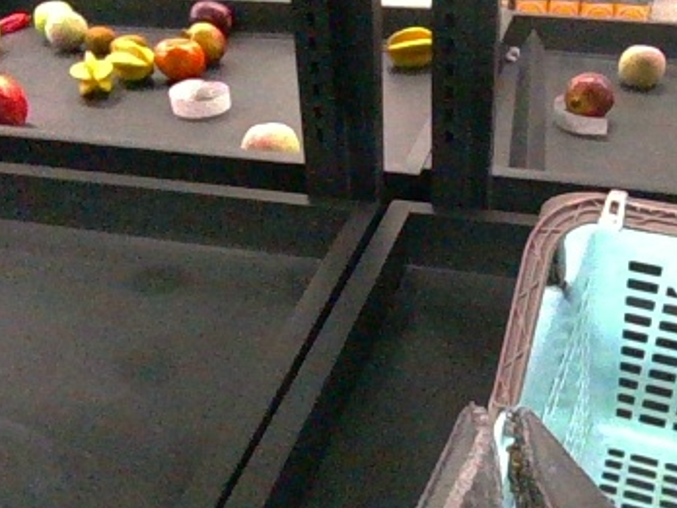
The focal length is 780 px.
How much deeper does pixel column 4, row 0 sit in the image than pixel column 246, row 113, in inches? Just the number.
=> 21.0
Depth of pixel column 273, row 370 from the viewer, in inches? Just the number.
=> 25.9
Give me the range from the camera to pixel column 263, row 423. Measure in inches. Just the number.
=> 24.1
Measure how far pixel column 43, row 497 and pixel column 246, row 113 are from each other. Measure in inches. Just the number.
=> 32.1
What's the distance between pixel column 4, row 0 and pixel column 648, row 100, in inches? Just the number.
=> 56.8
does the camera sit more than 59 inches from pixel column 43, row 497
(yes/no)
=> No.
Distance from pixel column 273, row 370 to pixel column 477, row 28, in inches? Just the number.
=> 15.5
